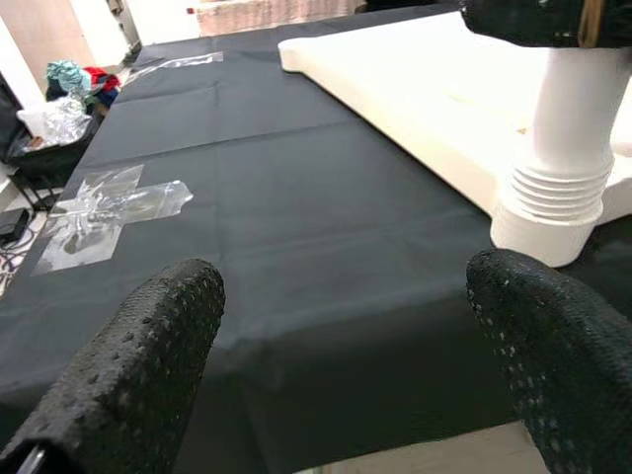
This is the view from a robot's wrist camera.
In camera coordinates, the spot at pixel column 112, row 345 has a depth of 62 mm.
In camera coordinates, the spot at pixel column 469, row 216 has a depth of 288 mm.
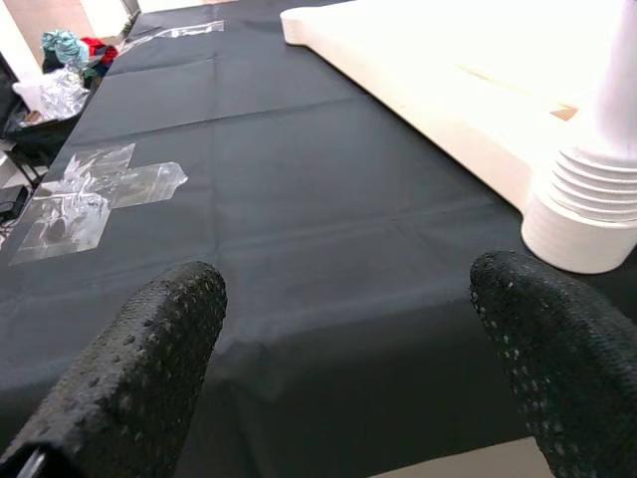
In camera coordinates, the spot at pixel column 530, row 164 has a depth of 236 mm.
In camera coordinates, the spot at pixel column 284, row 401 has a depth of 201 mm.
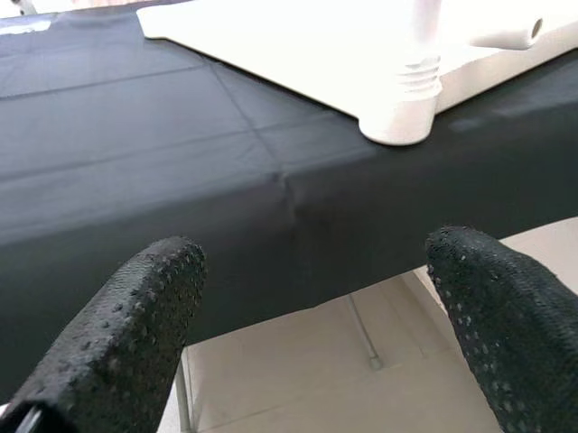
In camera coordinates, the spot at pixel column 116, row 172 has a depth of 247 mm.
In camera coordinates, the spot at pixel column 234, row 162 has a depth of 249 mm.
